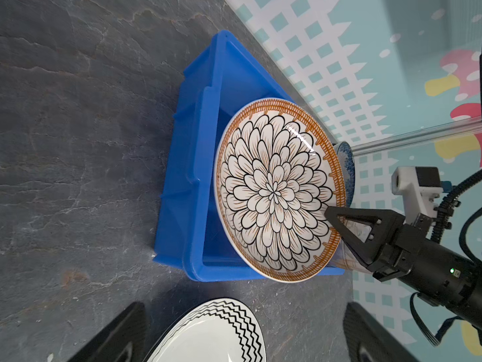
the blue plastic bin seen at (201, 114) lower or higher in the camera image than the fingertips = higher
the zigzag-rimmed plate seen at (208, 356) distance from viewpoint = 27 cm
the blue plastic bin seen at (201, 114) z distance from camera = 20 cm
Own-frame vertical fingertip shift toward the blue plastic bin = up
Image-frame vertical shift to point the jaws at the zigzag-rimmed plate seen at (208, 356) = down
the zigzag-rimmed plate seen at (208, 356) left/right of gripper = left
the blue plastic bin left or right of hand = left
